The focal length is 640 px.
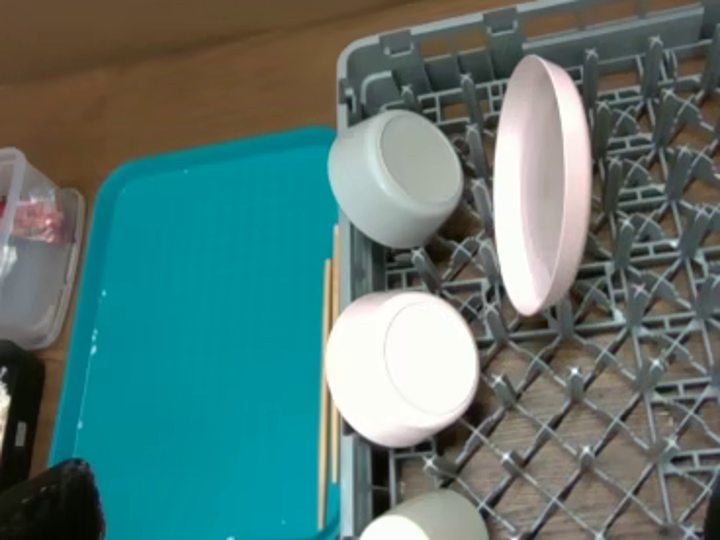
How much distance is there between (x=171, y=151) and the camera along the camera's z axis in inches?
29.21

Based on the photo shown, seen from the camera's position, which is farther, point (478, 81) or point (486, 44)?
point (478, 81)

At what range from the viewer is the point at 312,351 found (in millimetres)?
590

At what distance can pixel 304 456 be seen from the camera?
55.4 centimetres

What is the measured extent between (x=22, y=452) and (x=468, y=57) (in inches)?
22.47

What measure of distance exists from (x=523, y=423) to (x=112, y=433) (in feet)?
1.27

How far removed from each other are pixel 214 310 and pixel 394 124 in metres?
0.27

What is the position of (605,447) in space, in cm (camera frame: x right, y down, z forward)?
(18.9, 13.6, 47.5)

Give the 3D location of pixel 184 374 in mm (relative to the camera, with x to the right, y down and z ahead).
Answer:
(-167, 100, 623)

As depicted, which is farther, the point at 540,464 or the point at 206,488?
the point at 206,488

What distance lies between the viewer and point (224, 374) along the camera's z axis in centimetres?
61.0

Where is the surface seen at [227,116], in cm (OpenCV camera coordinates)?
(-14.9, -17.6, 73.5)

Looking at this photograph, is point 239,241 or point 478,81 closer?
point 478,81

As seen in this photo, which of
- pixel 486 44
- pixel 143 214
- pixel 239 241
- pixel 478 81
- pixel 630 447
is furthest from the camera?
pixel 143 214

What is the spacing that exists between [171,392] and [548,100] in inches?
17.04

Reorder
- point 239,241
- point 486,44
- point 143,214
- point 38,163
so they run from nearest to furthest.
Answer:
point 486,44, point 239,241, point 143,214, point 38,163

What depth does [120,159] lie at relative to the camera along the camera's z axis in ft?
2.50

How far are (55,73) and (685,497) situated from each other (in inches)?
34.36

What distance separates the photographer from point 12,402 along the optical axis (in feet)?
2.14

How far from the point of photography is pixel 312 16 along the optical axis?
740mm

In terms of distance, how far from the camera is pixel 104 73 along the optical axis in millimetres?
830

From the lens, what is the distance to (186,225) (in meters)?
0.69

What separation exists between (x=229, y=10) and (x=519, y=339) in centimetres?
50.4
